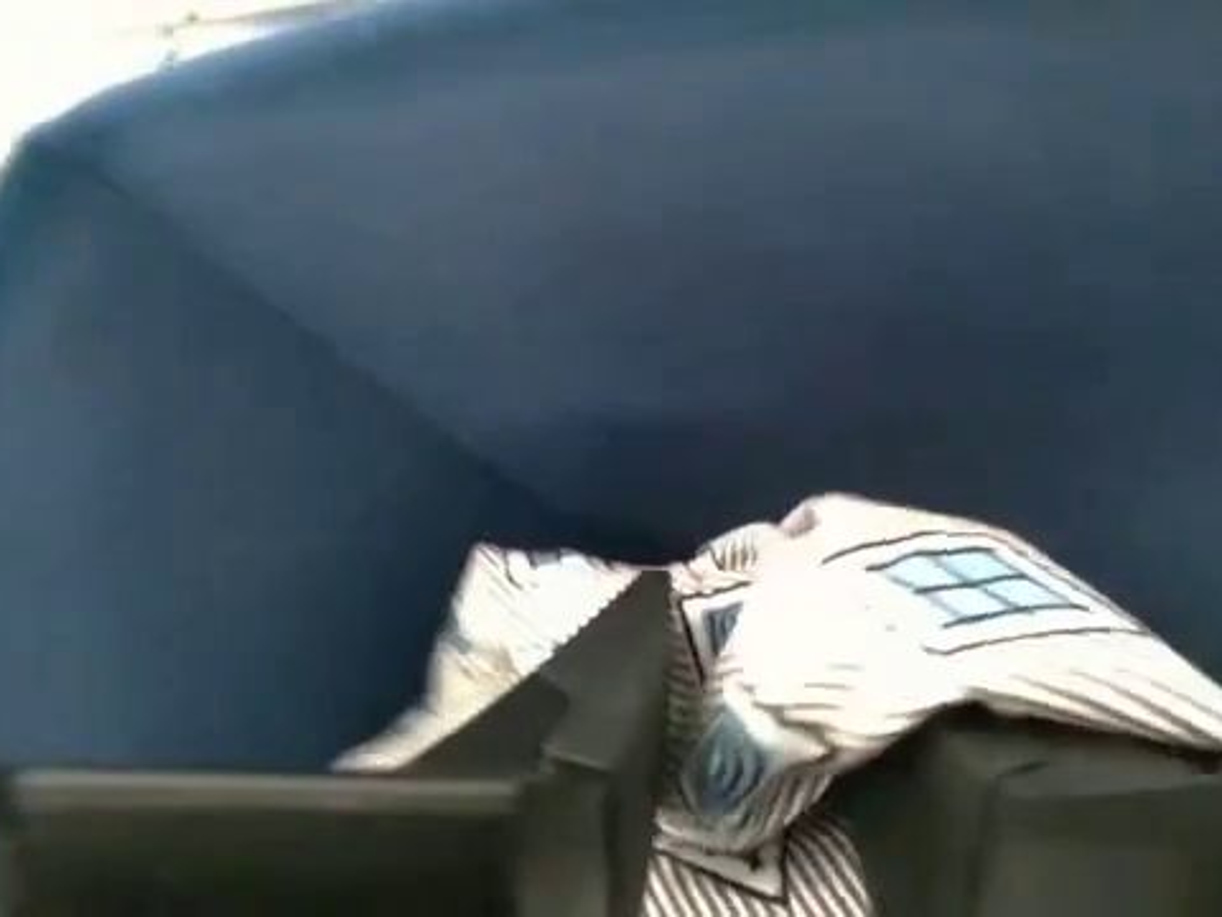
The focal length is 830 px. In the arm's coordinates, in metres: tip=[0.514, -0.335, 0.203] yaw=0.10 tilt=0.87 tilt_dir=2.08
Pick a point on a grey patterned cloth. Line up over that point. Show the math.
Grey patterned cloth: pixel (869, 612)
Where the gripper would land: (739, 602)
Offset right in the picture ≈ 0.020 m
Offset up in the picture ≈ -0.008 m
Picture right, in the arm's axes = (cos(yaw), sin(yaw)) = (cos(0.10), sin(0.10)) = (0.995, 0.100)
Picture up, in the arm's axes = (-sin(yaw), cos(yaw)) = (-0.100, 0.995)
Move = offset right * picture right + offset up * picture up = 0.020 * (0.995, 0.100) + (-0.008) * (-0.100, 0.995) = (0.021, -0.006) m
New position = tip + move = (0.514, -0.335) + (0.021, -0.006) = (0.535, -0.341) m
Length of the move = sqrt(0.021^2 + (-0.006)^2) = 0.022 m
Already lined up (within 0.02 m)? 0.022 >= 0.02, so no
